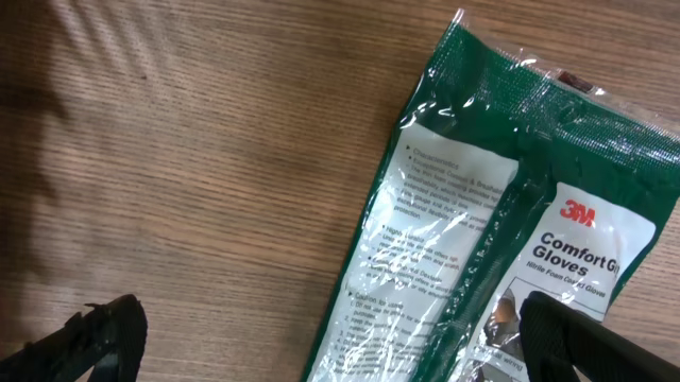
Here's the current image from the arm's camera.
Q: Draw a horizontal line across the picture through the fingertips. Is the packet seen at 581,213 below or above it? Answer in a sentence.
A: In the picture, the packet seen at 581,213 is above the fingertips.
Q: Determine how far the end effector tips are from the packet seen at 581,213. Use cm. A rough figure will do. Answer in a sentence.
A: I estimate 12 cm.
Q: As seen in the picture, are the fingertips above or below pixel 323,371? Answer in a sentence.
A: The fingertips appear above pixel 323,371 in the picture.
